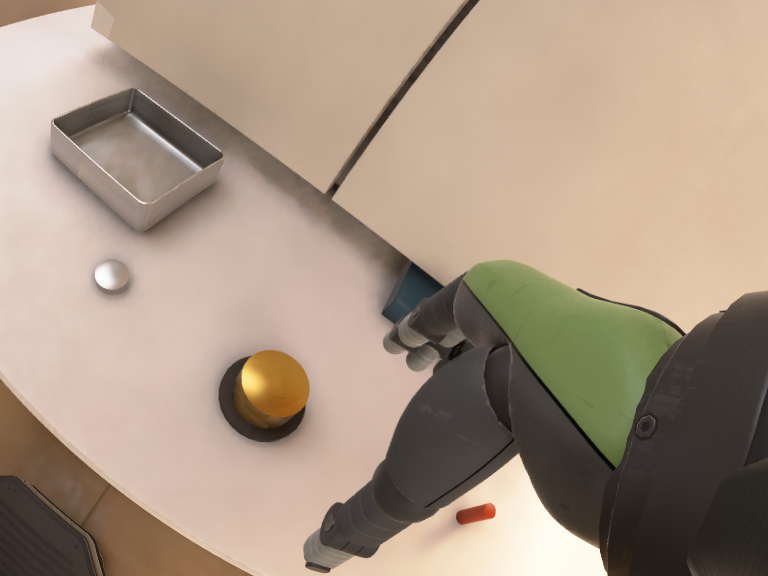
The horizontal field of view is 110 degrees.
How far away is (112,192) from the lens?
30.9 cm

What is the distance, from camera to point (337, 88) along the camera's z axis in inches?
14.71

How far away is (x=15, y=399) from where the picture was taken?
751mm

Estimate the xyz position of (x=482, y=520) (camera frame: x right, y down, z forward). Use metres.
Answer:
(0.094, 0.221, 0.327)

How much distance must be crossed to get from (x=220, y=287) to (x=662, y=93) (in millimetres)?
454

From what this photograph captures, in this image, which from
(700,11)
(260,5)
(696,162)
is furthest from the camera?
(260,5)

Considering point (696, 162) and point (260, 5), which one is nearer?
point (696, 162)

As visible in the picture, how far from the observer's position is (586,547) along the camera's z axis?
411 mm

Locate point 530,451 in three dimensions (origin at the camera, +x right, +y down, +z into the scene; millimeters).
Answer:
(28, 31, 68)

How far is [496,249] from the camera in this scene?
1.412 feet

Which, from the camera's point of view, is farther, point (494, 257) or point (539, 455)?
point (494, 257)

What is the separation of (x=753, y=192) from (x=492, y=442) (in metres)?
0.434

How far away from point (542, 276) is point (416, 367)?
0.121 metres

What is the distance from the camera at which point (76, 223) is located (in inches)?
11.58

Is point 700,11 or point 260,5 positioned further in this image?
point 260,5

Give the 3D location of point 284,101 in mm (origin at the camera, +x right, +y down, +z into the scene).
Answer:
(-110, -206, 398)

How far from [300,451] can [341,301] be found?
0.575 ft

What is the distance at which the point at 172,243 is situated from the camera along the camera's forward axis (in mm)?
349

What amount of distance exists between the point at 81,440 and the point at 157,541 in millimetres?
908

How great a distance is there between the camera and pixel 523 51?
0.982 feet

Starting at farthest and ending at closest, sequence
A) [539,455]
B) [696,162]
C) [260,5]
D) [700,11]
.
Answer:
[260,5] > [696,162] > [700,11] > [539,455]

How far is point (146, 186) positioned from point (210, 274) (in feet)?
0.419

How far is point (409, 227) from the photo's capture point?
449 millimetres
